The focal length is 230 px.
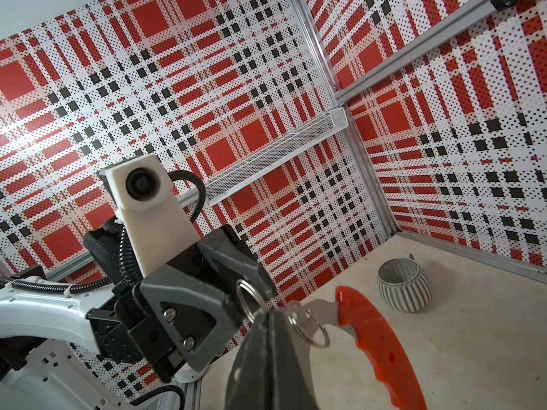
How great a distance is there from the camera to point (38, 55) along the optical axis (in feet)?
1.776

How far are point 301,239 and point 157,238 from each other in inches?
25.02

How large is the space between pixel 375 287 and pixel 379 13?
60.0 cm

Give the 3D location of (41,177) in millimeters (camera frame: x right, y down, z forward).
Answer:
(-598, -65, 570)

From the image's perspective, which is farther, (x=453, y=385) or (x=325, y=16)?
(x=325, y=16)

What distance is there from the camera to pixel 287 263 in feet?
2.511

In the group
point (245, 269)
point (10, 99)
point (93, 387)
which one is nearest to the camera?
point (245, 269)

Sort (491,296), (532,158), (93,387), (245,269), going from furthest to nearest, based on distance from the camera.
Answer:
(491,296), (532,158), (93,387), (245,269)

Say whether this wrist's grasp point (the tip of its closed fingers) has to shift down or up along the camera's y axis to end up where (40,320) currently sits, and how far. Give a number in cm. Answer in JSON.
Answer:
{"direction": "down", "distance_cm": 9.2}

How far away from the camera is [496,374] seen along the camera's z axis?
34.9cm

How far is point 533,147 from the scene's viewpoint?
396 millimetres

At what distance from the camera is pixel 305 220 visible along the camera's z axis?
76.7 centimetres

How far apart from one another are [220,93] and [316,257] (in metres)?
0.573

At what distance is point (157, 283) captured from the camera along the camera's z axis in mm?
143

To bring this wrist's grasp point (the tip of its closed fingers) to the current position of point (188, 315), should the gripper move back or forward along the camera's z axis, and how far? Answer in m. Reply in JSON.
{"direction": "forward", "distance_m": 0.053}

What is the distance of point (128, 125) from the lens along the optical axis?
1.991 feet

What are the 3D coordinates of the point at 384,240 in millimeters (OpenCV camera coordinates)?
(401, 120, 846)

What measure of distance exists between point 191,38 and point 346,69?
443 millimetres

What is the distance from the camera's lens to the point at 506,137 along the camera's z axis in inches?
16.58

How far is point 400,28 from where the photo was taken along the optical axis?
47.3cm

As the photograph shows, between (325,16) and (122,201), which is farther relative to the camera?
(325,16)

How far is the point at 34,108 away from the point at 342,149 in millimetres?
859

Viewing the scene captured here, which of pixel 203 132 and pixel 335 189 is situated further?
pixel 335 189

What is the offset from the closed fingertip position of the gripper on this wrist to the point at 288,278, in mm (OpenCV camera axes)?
(51, 178, 676)

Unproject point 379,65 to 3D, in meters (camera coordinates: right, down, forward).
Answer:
(0.244, -0.300, 0.533)

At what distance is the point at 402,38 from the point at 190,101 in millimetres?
529

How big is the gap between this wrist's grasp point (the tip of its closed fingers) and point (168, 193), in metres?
0.122
